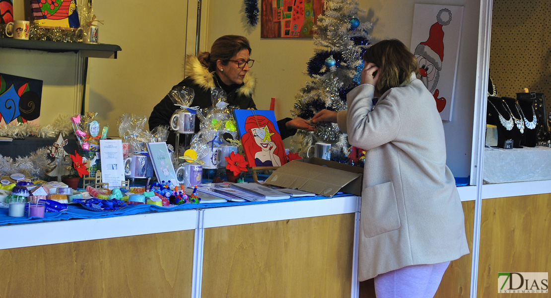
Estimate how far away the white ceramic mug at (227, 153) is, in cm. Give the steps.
Endpoints: (224, 145), (224, 167)
True size ≈ 10.0 cm
Size in pixels = 167 - 145 = 22 px
Focal length ≈ 1130 px
Distance = focal length · true size / size in pixels = 1130 · 10.0 / 22 = 513.6 cm
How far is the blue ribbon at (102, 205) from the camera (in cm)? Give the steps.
Endpoints: (73, 202), (125, 202)
True size ≈ 20.4 cm
Size in pixels = 125 - 73 = 52 px
Distance = focal length · true size / size in pixels = 1130 · 20.4 / 52 = 443.3 cm
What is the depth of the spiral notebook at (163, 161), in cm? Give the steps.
Endpoints: (157, 142), (171, 186)
True size ≈ 20.0 cm
Size in pixels = √((171 - 157)² + (186 - 142)²) = 46 px
Distance = focal length · true size / size in pixels = 1130 · 20.0 / 46 = 491.3 cm
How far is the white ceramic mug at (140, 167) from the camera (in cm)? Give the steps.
Endpoints: (125, 166), (152, 166)
True size ≈ 11.9 cm
Size in pixels = 152 - 125 = 27 px
Distance = focal length · true size / size in pixels = 1130 · 11.9 / 27 = 498.0 cm
